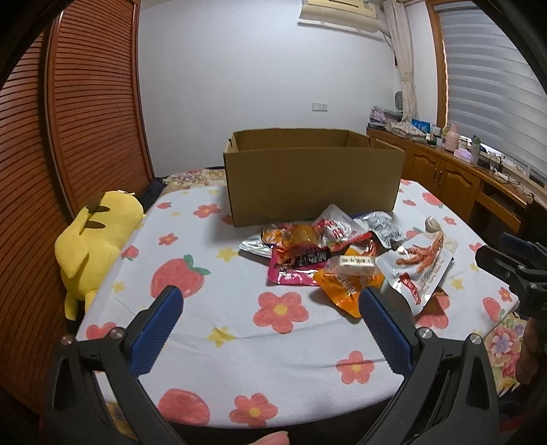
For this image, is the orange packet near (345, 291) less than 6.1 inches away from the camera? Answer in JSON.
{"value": false}
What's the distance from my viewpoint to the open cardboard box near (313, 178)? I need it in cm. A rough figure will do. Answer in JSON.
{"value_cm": 30}
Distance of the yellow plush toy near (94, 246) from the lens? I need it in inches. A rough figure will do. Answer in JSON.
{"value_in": 17}
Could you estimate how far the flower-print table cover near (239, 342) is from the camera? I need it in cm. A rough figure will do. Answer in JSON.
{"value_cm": 17}
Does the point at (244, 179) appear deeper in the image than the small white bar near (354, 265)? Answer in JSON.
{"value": true}
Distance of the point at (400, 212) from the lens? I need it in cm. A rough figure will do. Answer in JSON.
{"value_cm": 36}
